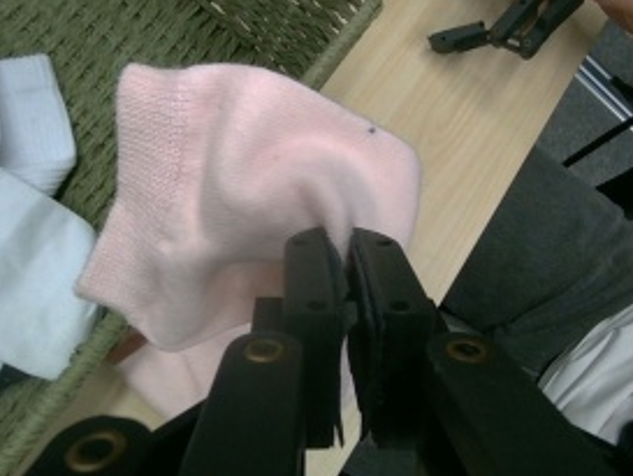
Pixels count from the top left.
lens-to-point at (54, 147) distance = 11 in
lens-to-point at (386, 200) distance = 5 in
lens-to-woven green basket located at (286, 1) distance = 11 in
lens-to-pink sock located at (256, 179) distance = 5 in
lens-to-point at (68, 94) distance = 11 in
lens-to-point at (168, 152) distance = 5 in
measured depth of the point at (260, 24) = 12 in
